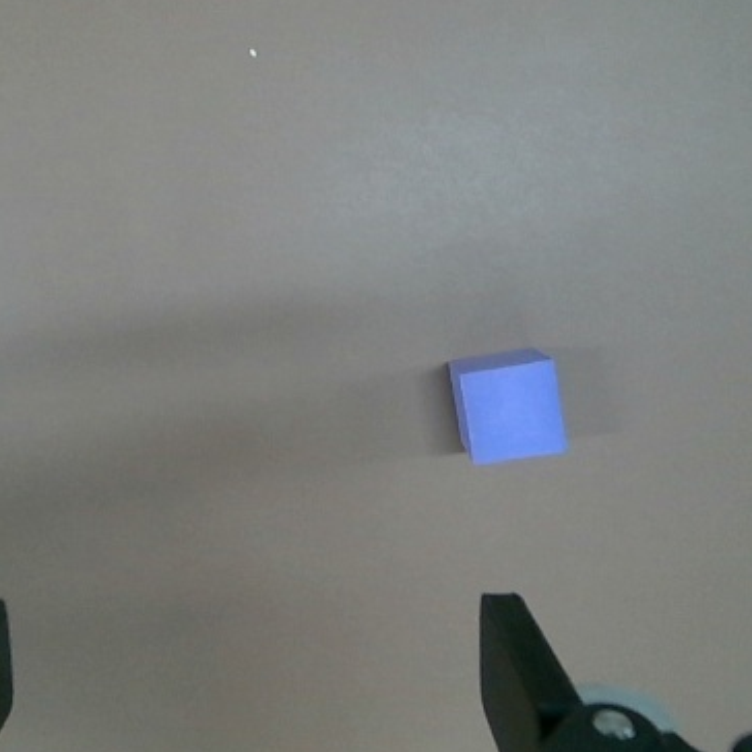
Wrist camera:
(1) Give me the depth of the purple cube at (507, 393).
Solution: 50cm.
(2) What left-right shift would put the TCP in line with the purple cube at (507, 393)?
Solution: 15cm right.
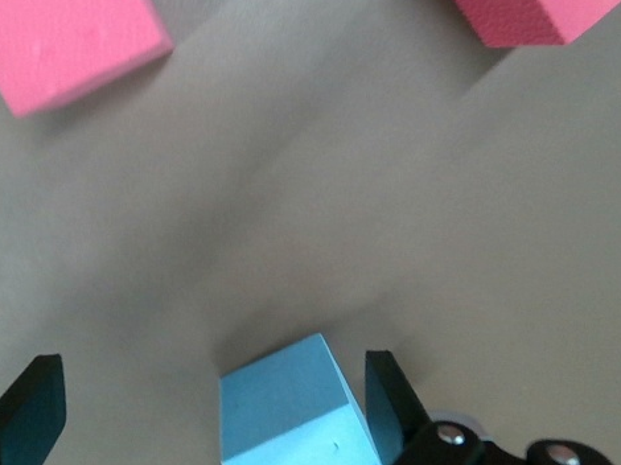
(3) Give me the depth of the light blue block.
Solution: 22cm.
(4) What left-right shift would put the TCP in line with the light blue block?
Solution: 3cm right.
